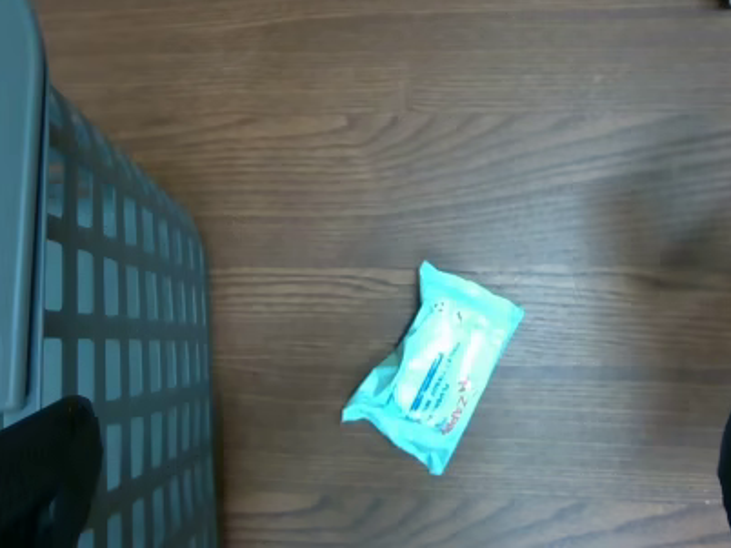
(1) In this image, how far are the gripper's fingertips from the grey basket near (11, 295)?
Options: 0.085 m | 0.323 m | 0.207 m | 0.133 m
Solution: 0.133 m
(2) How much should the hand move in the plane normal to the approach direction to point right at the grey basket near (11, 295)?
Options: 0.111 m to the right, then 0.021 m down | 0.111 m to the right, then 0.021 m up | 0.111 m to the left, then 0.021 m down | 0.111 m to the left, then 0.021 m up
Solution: 0.111 m to the left, then 0.021 m down
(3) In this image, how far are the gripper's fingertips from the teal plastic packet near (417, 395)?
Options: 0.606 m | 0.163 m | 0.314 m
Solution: 0.314 m
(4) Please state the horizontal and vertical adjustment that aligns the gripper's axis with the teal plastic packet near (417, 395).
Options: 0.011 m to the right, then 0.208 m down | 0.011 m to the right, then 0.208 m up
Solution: 0.011 m to the right, then 0.208 m down
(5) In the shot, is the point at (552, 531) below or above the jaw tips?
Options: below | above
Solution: below
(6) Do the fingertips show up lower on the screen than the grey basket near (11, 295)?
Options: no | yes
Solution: yes
